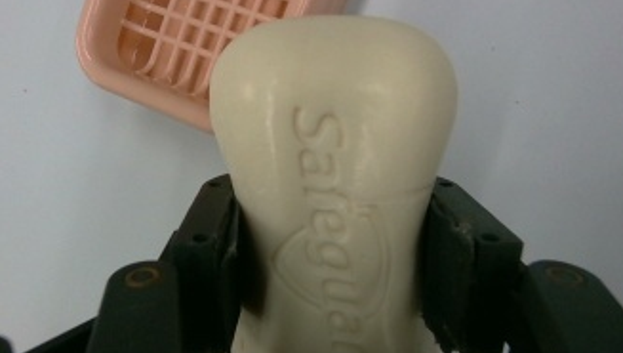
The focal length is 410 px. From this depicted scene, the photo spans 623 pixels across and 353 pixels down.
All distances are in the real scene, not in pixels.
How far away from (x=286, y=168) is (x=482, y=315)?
44 millimetres

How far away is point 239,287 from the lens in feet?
0.284

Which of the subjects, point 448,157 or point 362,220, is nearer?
point 362,220

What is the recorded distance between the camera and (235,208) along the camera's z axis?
0.088 meters

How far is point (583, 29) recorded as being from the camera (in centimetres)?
14.6

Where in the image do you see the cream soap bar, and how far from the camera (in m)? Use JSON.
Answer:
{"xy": [332, 205], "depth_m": 0.078}

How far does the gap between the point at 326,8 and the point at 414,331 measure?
0.373ft

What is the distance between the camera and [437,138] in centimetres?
8.0

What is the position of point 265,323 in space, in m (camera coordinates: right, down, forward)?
(-0.009, 0.030, 0.084)

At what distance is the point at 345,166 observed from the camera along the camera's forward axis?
0.249 ft

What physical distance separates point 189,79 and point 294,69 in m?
0.095

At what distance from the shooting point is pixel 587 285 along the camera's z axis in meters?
0.067

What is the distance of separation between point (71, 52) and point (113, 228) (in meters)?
0.086

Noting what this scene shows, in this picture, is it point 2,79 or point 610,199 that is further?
point 2,79

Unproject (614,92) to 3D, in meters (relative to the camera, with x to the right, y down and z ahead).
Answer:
(0.103, -0.028, 0.144)

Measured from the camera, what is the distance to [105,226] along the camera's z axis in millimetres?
186

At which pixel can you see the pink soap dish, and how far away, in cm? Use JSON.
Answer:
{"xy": [176, 14], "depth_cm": 15.9}

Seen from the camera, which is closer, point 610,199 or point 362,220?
point 362,220

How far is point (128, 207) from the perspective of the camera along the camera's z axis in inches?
7.21
